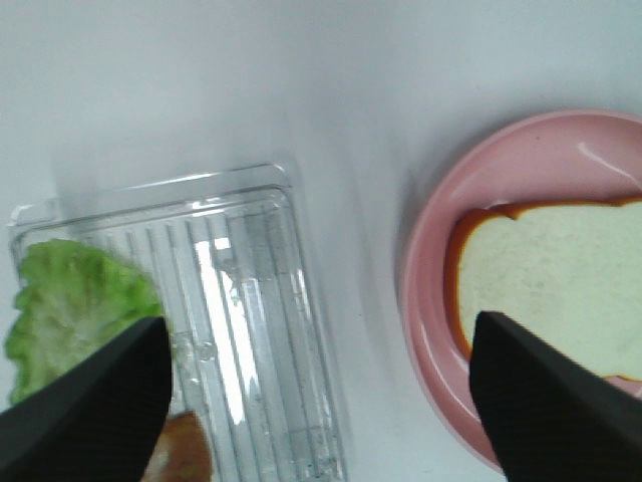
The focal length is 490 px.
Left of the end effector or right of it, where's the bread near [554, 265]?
Confirmed: right.

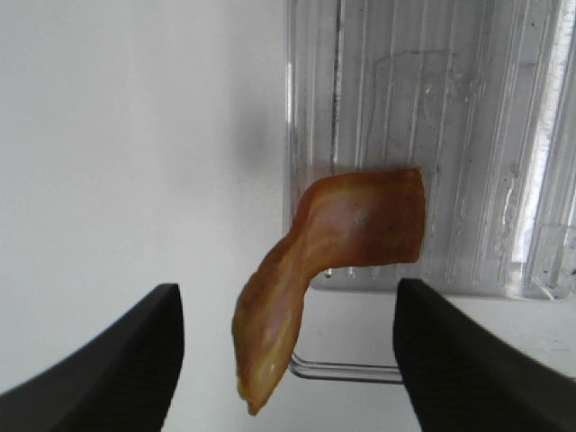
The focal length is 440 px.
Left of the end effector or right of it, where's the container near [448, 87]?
Confirmed: right.

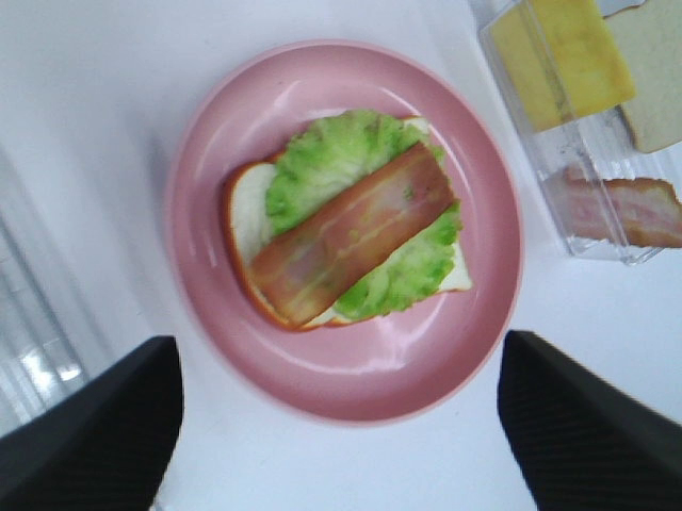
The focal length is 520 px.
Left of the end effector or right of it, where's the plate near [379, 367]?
Confirmed: right.

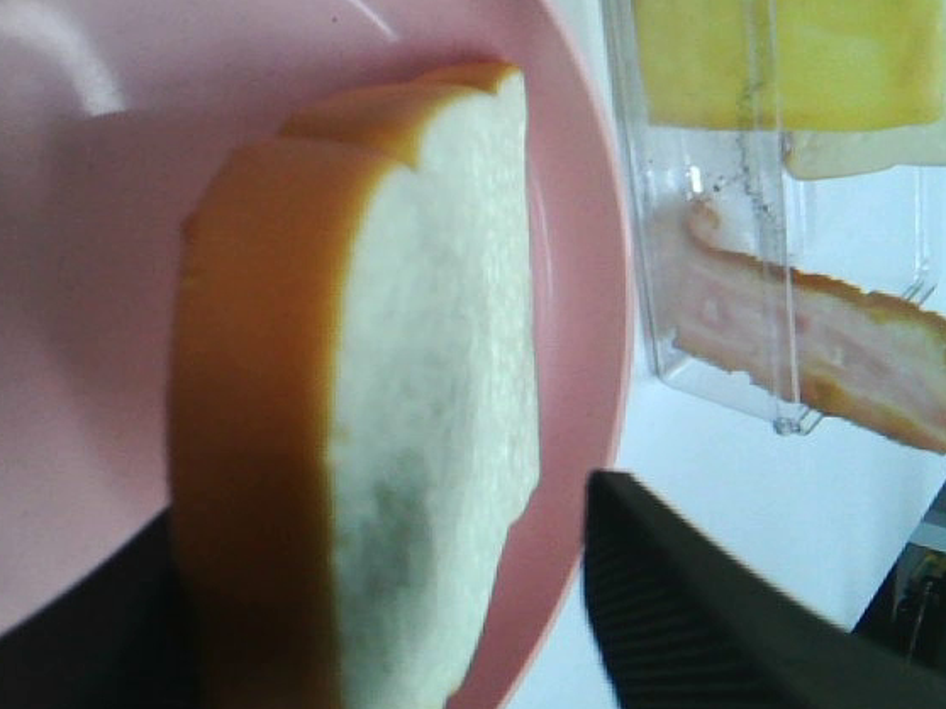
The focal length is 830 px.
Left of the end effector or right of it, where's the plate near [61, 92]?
Confirmed: left.

